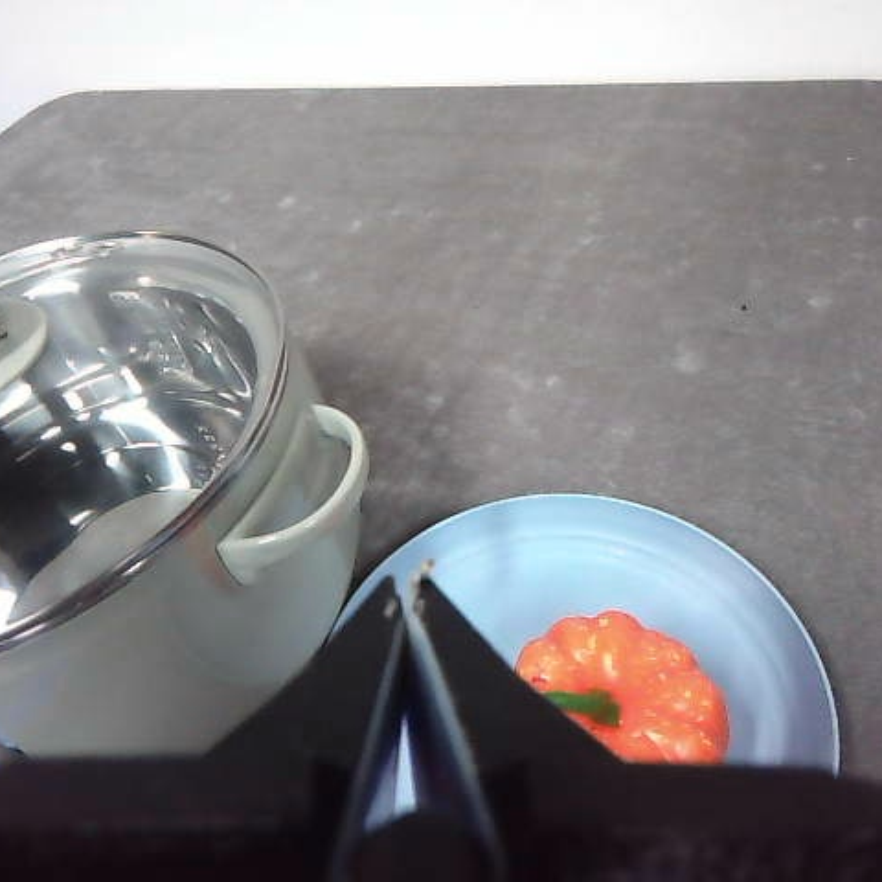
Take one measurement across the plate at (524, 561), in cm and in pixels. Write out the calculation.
Real size: about 17.7 cm
Edge pixels: (416, 537), (829, 685)
Apparent size = sqrt((829 - 416)^2 + (685 - 537)^2) = 439 px
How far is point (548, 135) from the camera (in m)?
0.670
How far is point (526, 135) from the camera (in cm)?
67.8
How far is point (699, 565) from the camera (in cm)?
35.9
